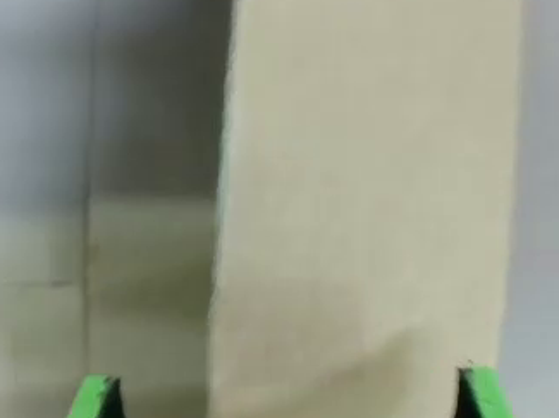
Input: I want to know how far the spot at pixel (289,288) is from the camera. I need it in millimeters. No need to be exact. Just the number.
Output: 137
Input: I want to know how far the spot at pixel (28,140) is from the camera. I need it in millimeters. No need to be exact. Just the number.
Output: 228
Input: I want to know how far the spot at pixel (312,49) is from the camera. I need it in millimeters. No need to be exact. Just the number.
Output: 132
Input: I want to know how far the spot at pixel (331,171) is from the camera. I need it in millimeters. No need to be exact. Just the number.
Output: 140
Input: I want to know how far the spot at pixel (446,327) is from the camera. I need it in millimeters. No need to be exact. Just the number.
Output: 180
Input: I want to know how far the spot at pixel (272,344) is from the camera. I need it in millimeters. No need to be exact. Just the number.
Output: 135
Input: Checking: how far is the spot at pixel (535,59) from my camera right now? I need it in millimeters. No need to be exact. Just the number.
Output: 341
Input: Determine the distance from the spot at pixel (535,59) to the spot at pixel (331,171). I need it in millimeters. No need to be exact. Just the number.
Output: 258
